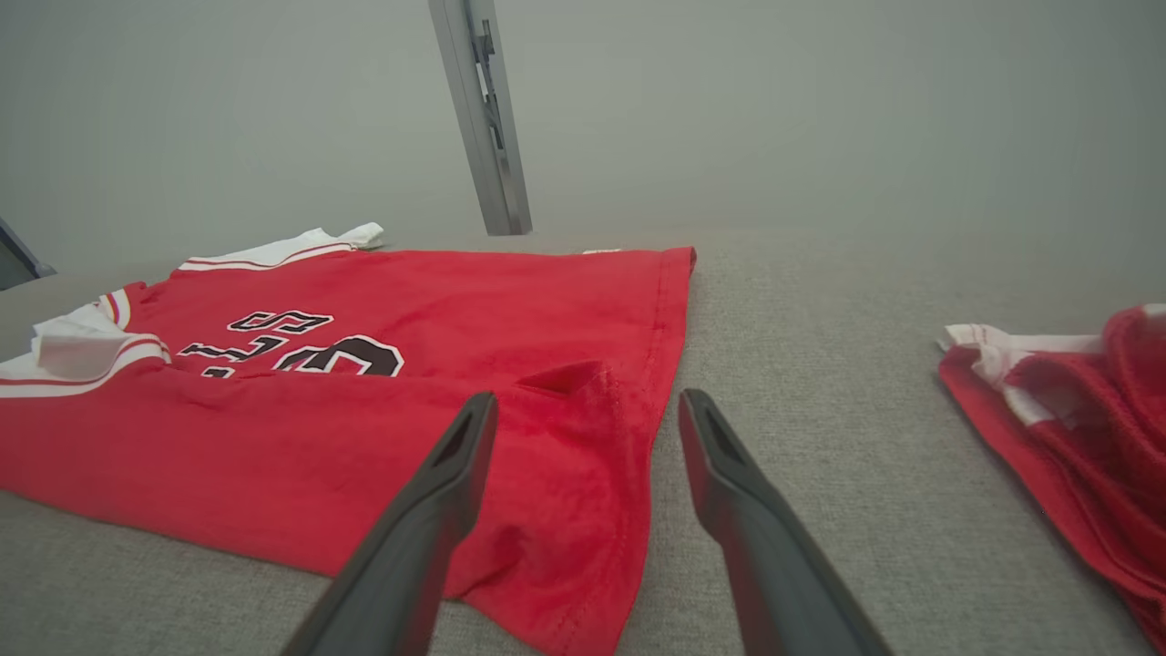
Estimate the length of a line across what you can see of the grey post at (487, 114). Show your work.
Real size ≈ 7.6 cm
Edge pixels: (457, 120), (512, 111)
Apparent size = √((512 - 457)² + (120 - 111)²) = 56 px
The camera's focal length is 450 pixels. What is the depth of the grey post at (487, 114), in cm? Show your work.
Distance from the camera = focal length × real size / apparent size = 450 × 7.6 / 56 = 61.1 cm
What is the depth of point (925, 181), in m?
0.557
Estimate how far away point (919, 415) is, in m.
0.187
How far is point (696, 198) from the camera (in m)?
0.625
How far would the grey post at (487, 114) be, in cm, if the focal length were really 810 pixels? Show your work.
Distance from the camera = focal length × real size / apparent size = 810 × 7.6 / 56 = 109.9 cm
